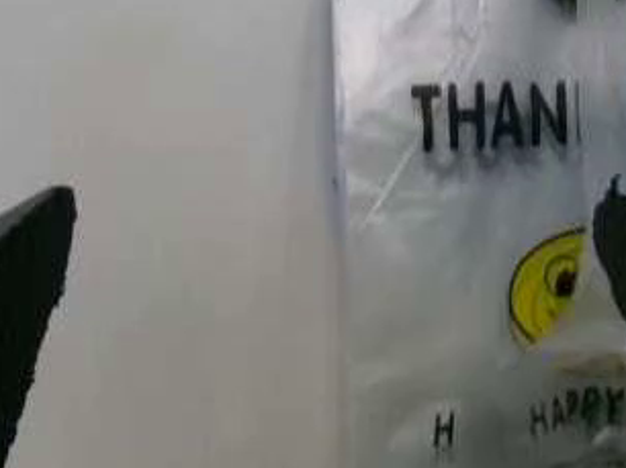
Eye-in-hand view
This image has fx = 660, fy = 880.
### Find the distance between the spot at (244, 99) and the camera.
40.7 cm

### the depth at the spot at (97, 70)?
38.7 cm

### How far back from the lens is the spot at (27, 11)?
37.4 cm

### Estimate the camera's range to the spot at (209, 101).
40.3 cm

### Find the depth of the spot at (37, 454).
40.9 cm

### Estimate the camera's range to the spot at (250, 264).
42.2 cm

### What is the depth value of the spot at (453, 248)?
39.9 cm

